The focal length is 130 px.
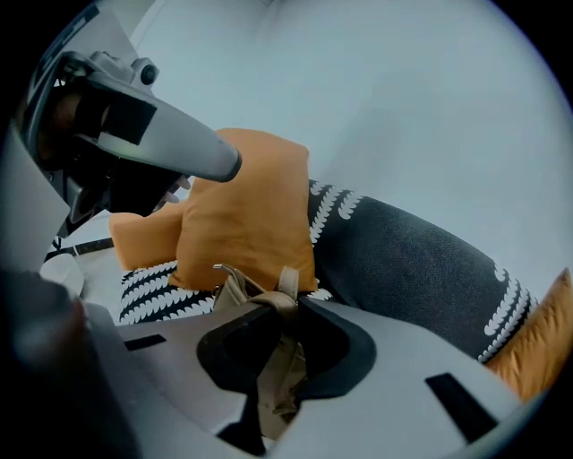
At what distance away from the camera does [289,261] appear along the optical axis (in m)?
0.38

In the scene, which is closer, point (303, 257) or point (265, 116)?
point (303, 257)

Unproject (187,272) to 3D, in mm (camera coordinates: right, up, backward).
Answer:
(-259, -110, -293)

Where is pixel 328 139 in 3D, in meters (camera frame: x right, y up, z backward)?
(0.158, 0.357, -0.462)

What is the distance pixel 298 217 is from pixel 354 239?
183 mm

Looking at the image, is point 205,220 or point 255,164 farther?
point 255,164

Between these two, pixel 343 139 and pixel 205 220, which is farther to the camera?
pixel 343 139

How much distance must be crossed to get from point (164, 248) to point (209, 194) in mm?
252

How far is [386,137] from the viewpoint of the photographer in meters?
0.32

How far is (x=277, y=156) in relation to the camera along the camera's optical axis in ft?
1.31

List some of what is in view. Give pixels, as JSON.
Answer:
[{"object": "tan handle strap", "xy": [273, 354]}]

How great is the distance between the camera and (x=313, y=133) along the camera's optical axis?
0.50 m

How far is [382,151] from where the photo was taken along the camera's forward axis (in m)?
0.34

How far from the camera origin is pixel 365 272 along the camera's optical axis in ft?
1.16

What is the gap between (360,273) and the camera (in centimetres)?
36.3

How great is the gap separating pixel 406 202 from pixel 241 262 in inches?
19.42

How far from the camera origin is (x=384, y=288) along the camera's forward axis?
0.32 meters

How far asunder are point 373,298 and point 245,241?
0.39m
